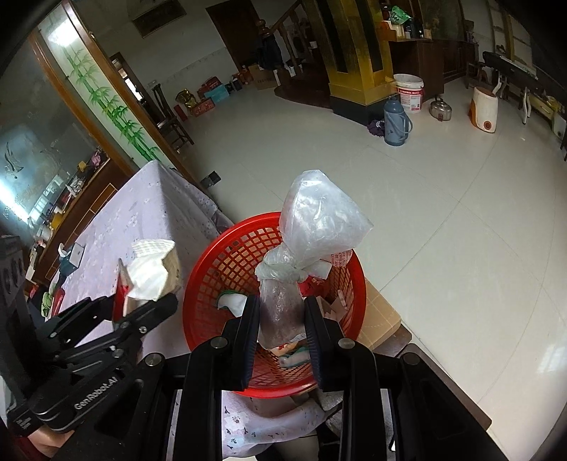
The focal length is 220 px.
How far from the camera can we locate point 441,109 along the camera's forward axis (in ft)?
4.18

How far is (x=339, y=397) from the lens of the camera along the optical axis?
0.38m

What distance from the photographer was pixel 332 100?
1.68 m

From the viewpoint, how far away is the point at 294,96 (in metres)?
2.32

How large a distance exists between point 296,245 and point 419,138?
72.16 inches

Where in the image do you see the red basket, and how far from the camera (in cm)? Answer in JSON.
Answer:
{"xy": [219, 262], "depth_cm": 28.1}

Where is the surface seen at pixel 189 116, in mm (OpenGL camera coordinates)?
(-1782, 2537, -3502)

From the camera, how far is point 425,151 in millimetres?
1226

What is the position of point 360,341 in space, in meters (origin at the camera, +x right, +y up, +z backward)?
(0.133, -0.159, -0.314)

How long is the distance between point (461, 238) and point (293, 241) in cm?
121.7

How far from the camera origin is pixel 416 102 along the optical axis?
1.41 m

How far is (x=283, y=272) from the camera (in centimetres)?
12.0

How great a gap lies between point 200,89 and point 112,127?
344.4cm

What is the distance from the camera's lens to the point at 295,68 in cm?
231.5

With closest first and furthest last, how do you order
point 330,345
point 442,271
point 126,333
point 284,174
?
point 330,345 < point 126,333 < point 442,271 < point 284,174

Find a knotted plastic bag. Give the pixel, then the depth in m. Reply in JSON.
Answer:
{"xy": [319, 227], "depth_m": 0.109}

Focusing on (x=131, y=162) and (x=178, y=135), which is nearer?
(x=131, y=162)

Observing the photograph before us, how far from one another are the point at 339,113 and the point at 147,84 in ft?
12.22

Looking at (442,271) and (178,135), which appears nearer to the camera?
(442,271)
